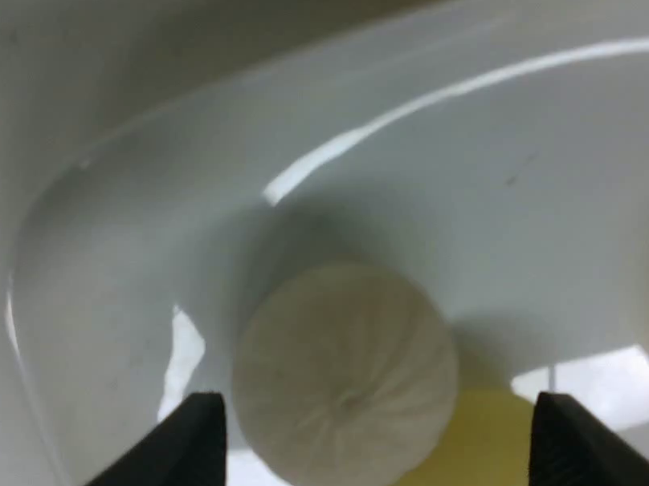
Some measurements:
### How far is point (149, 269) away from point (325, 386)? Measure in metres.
0.051 metres

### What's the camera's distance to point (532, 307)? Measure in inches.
7.7 inches

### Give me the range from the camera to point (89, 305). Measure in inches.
6.7 inches

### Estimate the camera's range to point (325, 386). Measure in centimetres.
14.7 centimetres

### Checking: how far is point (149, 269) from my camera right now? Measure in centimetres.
16.8 centimetres

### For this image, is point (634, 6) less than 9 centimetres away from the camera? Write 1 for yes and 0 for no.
0

